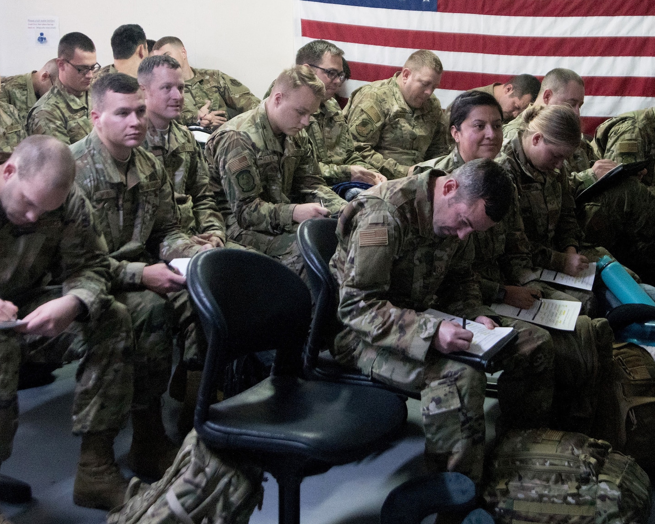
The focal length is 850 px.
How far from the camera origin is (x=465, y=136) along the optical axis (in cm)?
341

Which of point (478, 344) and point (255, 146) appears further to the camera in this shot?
point (255, 146)

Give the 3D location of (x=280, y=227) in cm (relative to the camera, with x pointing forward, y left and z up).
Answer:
(366, 20, 15)

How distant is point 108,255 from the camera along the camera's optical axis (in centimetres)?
289

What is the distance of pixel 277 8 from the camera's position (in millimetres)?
6347

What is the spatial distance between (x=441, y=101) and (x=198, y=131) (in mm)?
2119

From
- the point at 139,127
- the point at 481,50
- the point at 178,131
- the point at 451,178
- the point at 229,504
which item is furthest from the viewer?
the point at 481,50

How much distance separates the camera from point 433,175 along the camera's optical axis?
2.58 meters

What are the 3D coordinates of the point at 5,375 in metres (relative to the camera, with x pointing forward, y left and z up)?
(2.35, 0.89, -0.31)

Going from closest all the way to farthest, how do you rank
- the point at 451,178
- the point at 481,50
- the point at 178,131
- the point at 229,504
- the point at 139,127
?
the point at 229,504, the point at 451,178, the point at 139,127, the point at 178,131, the point at 481,50

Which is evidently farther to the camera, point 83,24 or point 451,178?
point 83,24

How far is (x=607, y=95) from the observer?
5.80m

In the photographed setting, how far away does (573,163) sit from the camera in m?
4.58

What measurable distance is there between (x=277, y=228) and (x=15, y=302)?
130 cm

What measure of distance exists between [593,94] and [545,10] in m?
0.67

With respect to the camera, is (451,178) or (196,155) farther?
(196,155)

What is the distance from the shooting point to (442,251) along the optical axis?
2.65m

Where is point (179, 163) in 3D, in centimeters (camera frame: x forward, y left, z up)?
(354, 62, 41)

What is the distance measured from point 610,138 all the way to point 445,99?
1.60 meters

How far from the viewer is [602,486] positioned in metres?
2.38

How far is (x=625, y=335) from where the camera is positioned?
3.27m

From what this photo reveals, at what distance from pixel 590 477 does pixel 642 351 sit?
0.90 meters

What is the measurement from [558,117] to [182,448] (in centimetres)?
203
